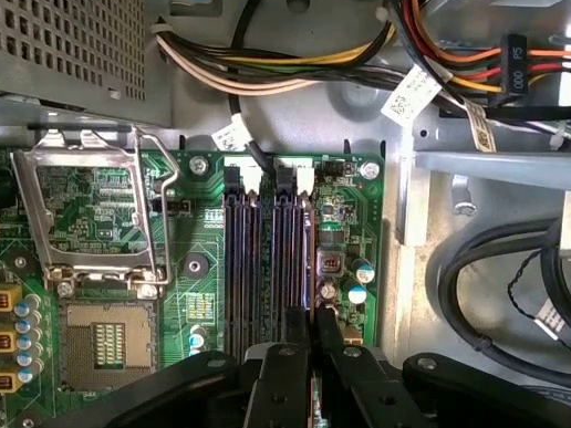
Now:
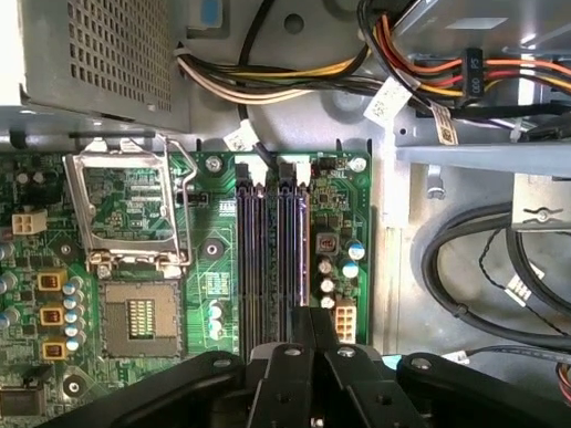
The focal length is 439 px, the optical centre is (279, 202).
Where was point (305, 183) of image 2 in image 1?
[307, 191]
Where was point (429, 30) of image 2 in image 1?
[470, 7]
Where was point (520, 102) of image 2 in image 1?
[561, 102]
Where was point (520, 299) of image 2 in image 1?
[552, 331]
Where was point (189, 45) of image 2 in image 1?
[172, 23]
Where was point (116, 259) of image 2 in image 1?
[80, 275]
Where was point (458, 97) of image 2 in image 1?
[496, 94]
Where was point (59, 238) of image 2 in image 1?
[12, 248]
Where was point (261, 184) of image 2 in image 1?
[255, 191]
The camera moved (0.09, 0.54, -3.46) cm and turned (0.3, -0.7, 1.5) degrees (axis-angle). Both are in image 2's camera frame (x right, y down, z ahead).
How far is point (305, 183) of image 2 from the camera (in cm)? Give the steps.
In image 1: (307, 191)
Lens distortion: small
With the camera's turn undone = (307, 191) rotated by (-0.3, 0.7, -1.5) degrees = (312, 192)
Shift in y = 192 - 183 = 9 px, too small to triangulate
Estimated depth ~ 20.8 cm
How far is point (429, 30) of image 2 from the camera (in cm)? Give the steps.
In image 1: (470, 7)
Lens distortion: small
With the camera's turn undone = (470, 7) rotated by (-0.3, 0.7, -1.5) degrees = (471, 4)
Shift in x = 471 - 429 = 42 px
Pixels from centre = 471 - 279 = 192 px
Depth = (focal length * move right - pixels from centre * move ahead) / shift = (439 * 0.09 - 192 * (-3.46)) / 42 = (39.51 - (-664.32)) / 42 = 703.83 / 42 = 16.8 cm
